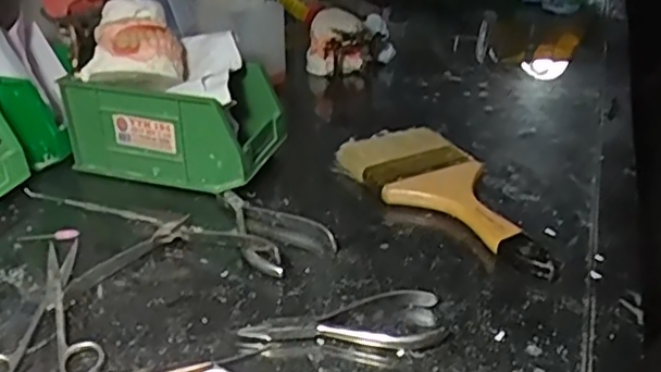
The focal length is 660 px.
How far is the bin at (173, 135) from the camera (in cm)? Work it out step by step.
Opposite edges: (69, 139), (285, 123)
True span across the line of sight ≈ 19.5 cm
Span in the image = √((285 − 69)² + (139 − 123)²) = 217 px
Distance from the camera = focal length × true span / span in the image = 660 × 19.5 / 217 = 59.3 cm
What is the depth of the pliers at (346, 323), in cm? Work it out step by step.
Opposite edges: (236, 331), (448, 330)
True span across the line of sight ≈ 13.4 cm
Span in the image = √((448 − 236)² + (331 − 330)²) = 212 px
Distance from the camera = focal length × true span / span in the image = 660 × 13.4 / 212 = 41.7 cm
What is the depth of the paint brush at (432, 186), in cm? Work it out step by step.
Opposite edges: (334, 156), (554, 263)
True span across the line of sight ≈ 20.2 cm
Span in the image = √((554 − 334)² + (263 − 156)²) = 245 px
Distance from the camera = focal length × true span / span in the image = 660 × 20.2 / 245 = 54.4 cm
